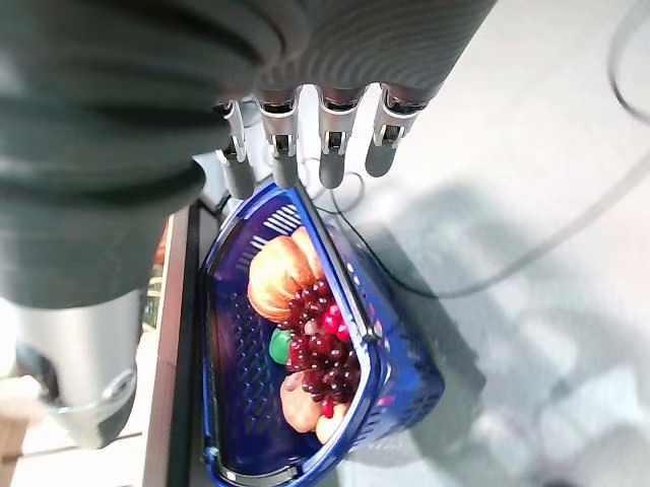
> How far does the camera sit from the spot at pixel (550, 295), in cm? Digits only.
57
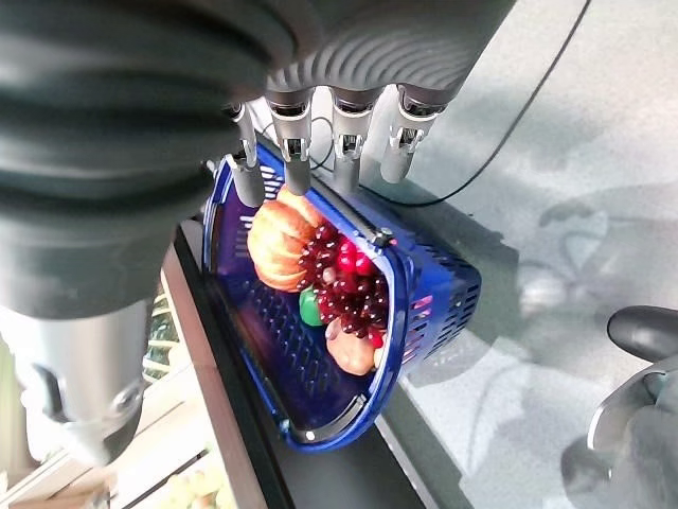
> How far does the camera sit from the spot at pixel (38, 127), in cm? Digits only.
4
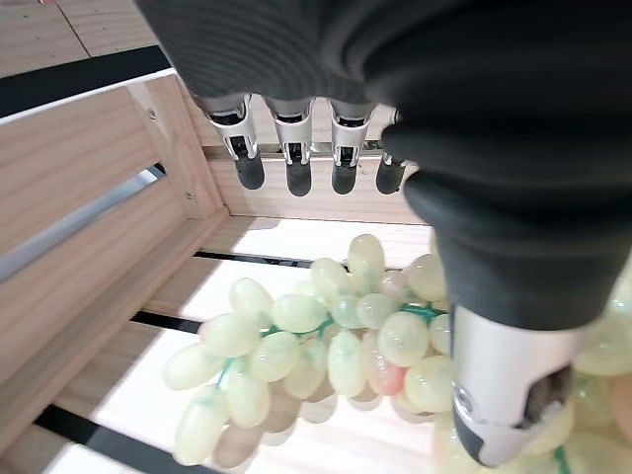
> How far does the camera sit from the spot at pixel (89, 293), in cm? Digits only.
23
